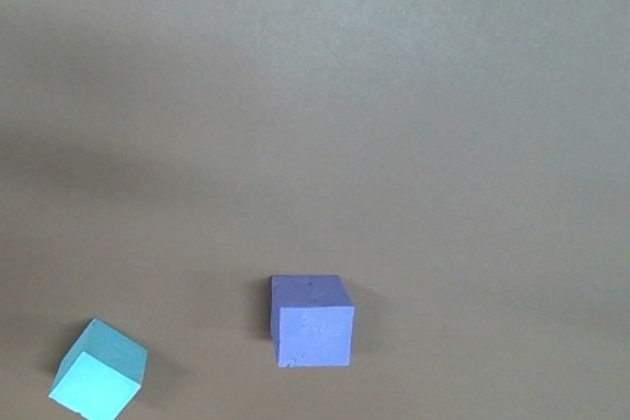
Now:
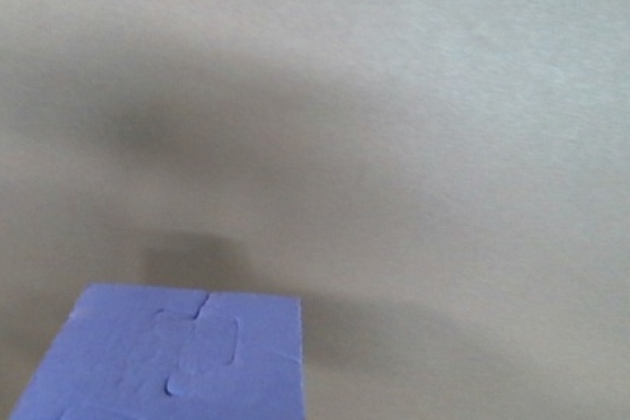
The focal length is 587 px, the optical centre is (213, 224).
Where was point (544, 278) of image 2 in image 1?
[323, 141]
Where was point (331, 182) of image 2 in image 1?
[230, 107]
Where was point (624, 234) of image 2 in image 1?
[352, 119]
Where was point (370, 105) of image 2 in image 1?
[244, 72]
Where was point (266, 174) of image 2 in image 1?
[201, 107]
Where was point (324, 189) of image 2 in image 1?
[227, 111]
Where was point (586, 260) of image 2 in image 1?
[339, 131]
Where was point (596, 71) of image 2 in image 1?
[332, 52]
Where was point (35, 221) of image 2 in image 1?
[88, 140]
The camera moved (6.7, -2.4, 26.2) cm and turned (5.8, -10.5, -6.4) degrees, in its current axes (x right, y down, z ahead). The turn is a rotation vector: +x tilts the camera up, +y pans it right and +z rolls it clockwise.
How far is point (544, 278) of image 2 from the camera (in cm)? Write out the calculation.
Match in image 1: (323, 141)
Lens distortion: small
Corrected for the turn = (323, 141) rotated by (-5.8, 10.5, 6.4) degrees = (444, 218)
Shift in x = 444 - 544 = -100 px
Pixels from centre = 444 - 213 = 231 px
Depth = (focal length * move right - pixels from centre * move ahead) / shift = (587 * 6.7 - 231 * 26.2) / (-100) = (3932.9 - 6052.2) / (-100) = -2119.3 / (-100) = 21.2 cm
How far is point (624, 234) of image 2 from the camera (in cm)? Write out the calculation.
Match in image 1: (352, 119)
Lens distortion: small
Corrected for the turn = (352, 119) rotated by (-5.8, 10.5, 6.4) degrees = (478, 198)
Shift in x = 478 - 624 = -146 px
Pixels from centre = 478 - 213 = 265 px
Depth = (focal length * move right - pixels from centre * move ahead) / shift = (587 * 6.7 - 265 * 26.2) / (-146) = (3932.9 - 6943) / (-146) = -3010.1 / (-146) = 20.6 cm
